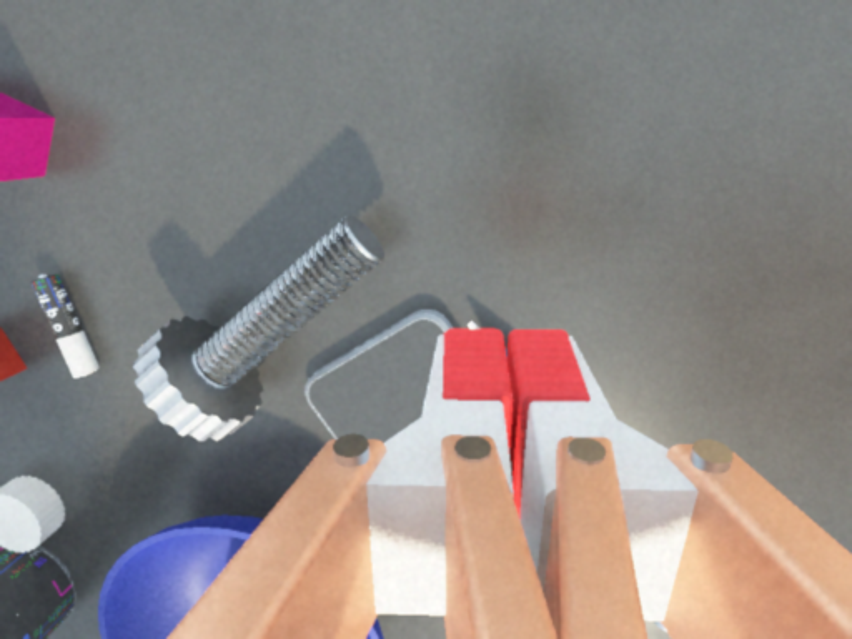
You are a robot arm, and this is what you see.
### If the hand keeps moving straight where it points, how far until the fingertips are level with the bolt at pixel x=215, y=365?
~3.5 in

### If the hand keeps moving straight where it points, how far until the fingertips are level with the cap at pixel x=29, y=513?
~4.2 in

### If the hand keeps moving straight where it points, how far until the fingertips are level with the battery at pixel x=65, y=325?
~4.8 in

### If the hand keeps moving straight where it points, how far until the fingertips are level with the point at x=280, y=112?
~5.2 in

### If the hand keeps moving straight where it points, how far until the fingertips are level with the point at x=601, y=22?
~4.8 in

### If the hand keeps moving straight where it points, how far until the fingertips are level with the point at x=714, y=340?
~3.9 in

